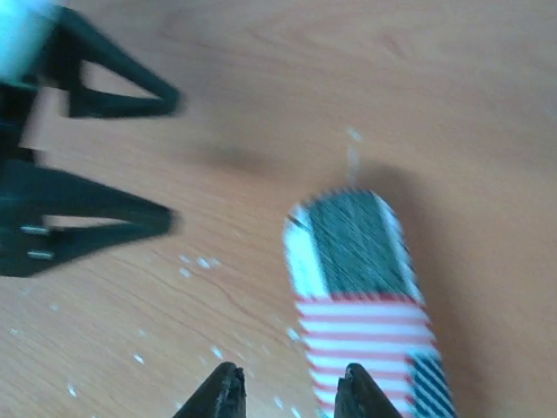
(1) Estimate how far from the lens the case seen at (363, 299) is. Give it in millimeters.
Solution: Roughly 199 millimeters.
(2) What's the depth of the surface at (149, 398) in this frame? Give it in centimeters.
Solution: That's 29.8 centimeters.
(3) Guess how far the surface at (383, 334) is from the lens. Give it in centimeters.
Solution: Roughly 19.2 centimeters.
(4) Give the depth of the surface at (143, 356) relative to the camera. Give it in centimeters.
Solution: The depth is 30.7 centimeters.
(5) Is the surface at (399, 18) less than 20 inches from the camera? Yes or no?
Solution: Yes
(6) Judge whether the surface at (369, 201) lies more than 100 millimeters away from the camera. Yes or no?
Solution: Yes
